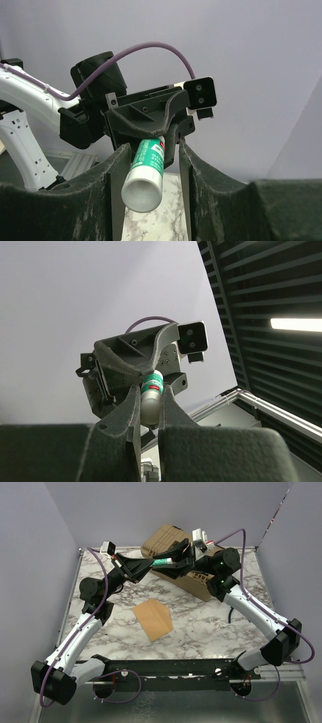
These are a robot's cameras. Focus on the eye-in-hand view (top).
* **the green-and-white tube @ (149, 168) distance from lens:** 10.1 cm
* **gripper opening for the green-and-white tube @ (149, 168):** 1.7 cm
